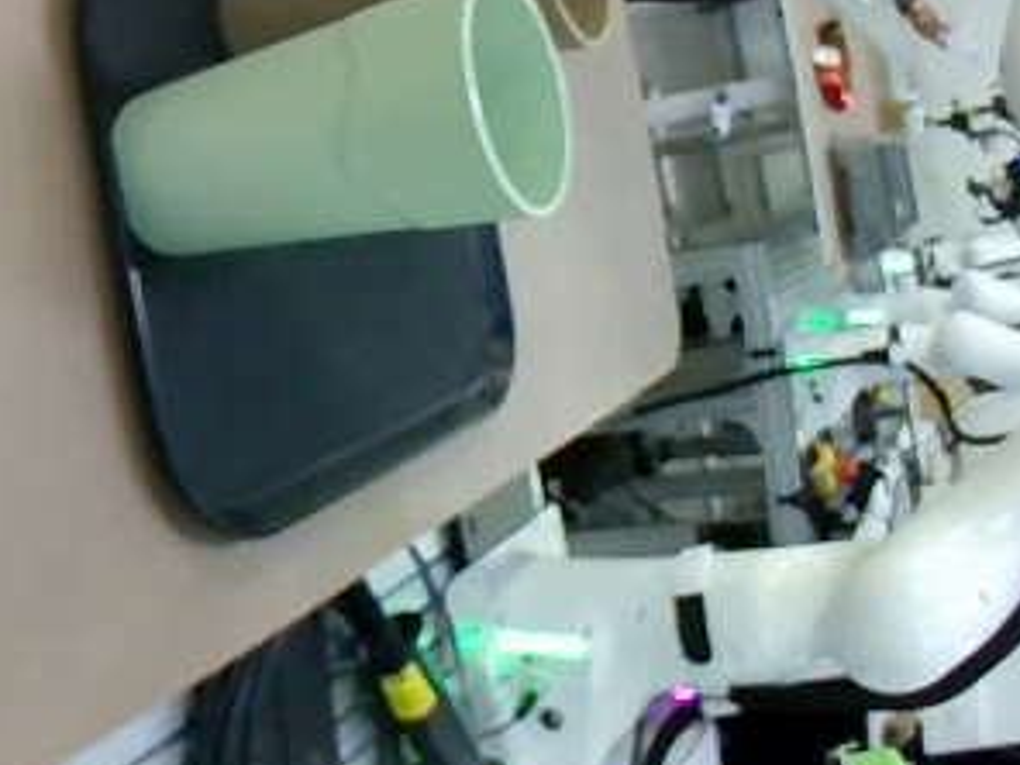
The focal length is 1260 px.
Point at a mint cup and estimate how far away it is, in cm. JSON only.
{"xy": [415, 111], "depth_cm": 39.2}
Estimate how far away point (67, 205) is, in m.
0.445
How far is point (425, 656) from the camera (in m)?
0.918
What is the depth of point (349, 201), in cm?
42.3
